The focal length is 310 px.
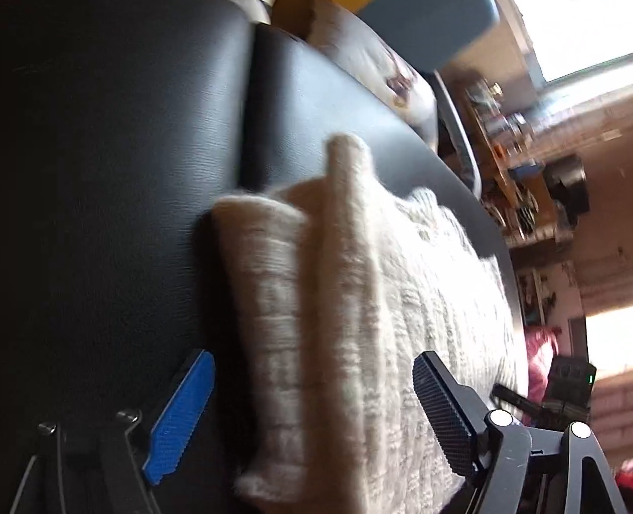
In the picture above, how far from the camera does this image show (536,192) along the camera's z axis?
180.0cm

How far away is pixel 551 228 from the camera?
5.816 feet

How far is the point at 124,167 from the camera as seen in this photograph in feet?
0.385

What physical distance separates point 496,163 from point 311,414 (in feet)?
4.122

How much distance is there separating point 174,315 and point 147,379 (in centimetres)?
3.0

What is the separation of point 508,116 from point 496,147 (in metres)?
0.382

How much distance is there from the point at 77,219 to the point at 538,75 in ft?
6.195

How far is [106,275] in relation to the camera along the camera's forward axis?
0.332 feet

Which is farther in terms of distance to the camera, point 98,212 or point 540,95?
point 540,95

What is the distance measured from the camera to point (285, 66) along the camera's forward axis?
0.763ft

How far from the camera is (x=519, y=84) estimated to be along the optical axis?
115.4 cm

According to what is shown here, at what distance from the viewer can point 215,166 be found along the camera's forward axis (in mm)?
156

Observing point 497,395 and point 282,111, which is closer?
point 282,111

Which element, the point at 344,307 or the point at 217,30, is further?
the point at 217,30

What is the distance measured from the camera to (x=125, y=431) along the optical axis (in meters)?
0.063

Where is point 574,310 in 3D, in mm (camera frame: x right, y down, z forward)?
(2326, 460, 2031)

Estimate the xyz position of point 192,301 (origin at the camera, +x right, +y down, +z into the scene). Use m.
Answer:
(-0.054, 0.019, 0.127)

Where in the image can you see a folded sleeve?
(348,237)

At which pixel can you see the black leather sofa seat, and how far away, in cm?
(63, 166), 9.5 cm
